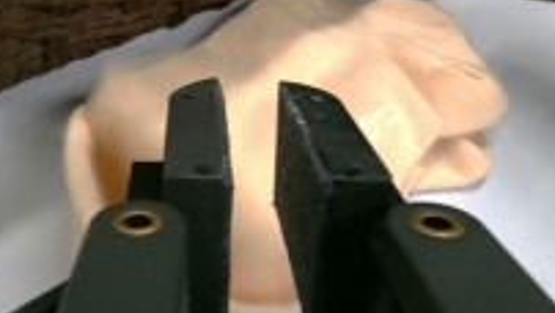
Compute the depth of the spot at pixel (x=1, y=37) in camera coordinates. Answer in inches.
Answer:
Roughly 5.8 inches.
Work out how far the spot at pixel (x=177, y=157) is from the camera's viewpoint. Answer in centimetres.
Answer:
Roughly 7.9 centimetres.
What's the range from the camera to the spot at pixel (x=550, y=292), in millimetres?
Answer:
Roughly 206 millimetres.
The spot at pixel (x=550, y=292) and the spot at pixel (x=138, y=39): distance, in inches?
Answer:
Roughly 6.2 inches.
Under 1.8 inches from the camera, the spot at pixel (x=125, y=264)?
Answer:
No.
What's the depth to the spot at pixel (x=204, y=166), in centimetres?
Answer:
Roughly 7.8 centimetres.
